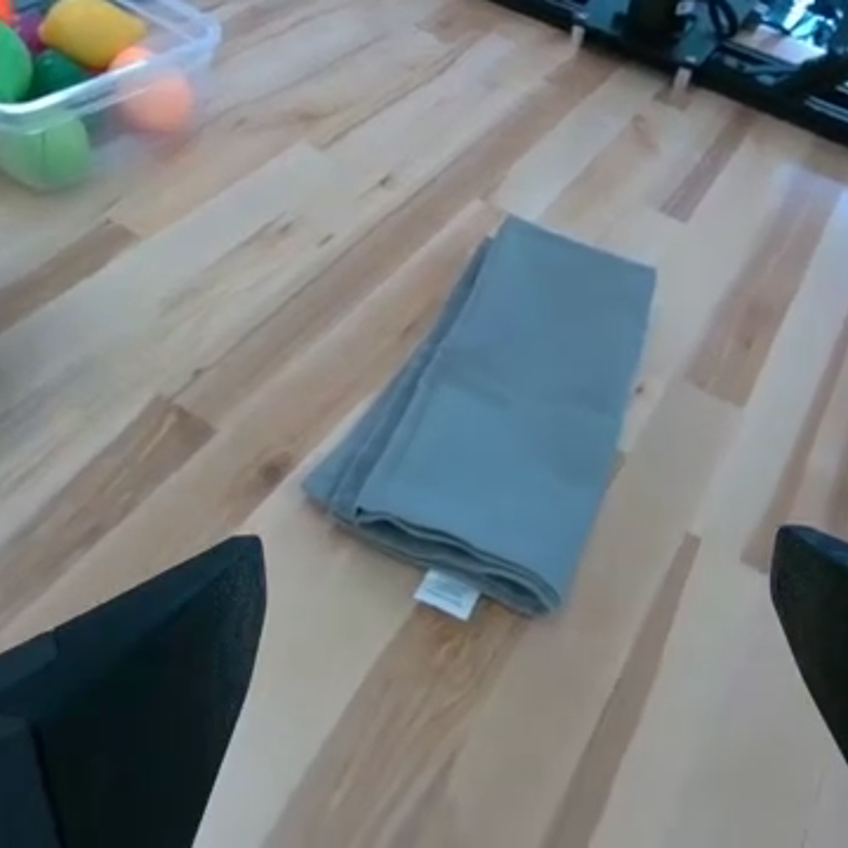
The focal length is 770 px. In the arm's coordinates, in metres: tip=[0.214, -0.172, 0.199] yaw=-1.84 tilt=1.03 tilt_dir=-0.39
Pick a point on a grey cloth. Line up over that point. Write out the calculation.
Grey cloth: pixel (462, 479)
Where the gripper would land: (361, 846)
Error right in the image: about 0.035 m
Error up in the image: about 0.151 m
Image right, in the arm's axes = (cos(yaw), sin(yaw)) = (cos(-1.84), sin(-1.84)) = (-0.266, -0.964)
Image up, in the arm's axes = (-sin(yaw), cos(yaw)) = (0.964, -0.266)
Move = error right * image right + error up * image up = 0.035 * (-0.266, -0.964) + 0.151 * (0.964, -0.266) = (0.136, -0.074) m
Goal = tip + move = (0.214, -0.172) + (0.136, -0.074) = (0.350, -0.246) m
Distance to move = sqrt(0.136^2 + (-0.074)^2) = 0.155 m
Lined up to begin with (within 0.02 m)? 0.155 >= 0.02, so no
